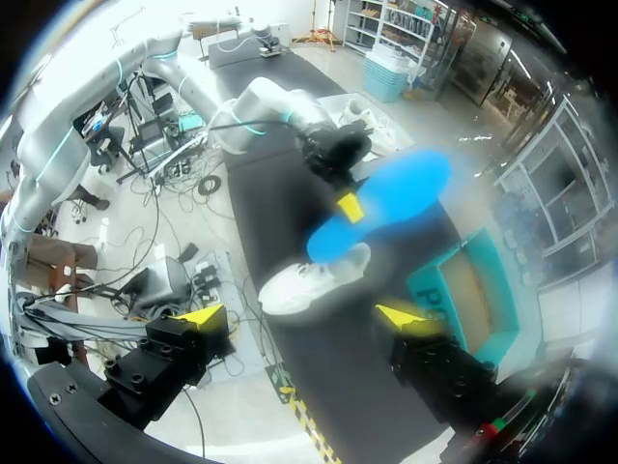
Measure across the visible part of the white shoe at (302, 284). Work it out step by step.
Real span ≈ 28.1 cm
Opposite edges: (262, 308), (368, 247)
Span in the image = √((368 - 262)² + (308 - 247)²) = 122 px
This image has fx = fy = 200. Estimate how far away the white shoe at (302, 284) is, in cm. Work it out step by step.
Depth = focal length × real span / span in the image = 200 × 28.1 / 122 = 46.1 cm
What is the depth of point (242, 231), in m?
0.58
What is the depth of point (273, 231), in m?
0.58
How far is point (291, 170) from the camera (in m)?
0.66
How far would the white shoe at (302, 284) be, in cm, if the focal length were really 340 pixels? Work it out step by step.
Depth = focal length × real span / span in the image = 340 × 28.1 / 122 = 78.3 cm
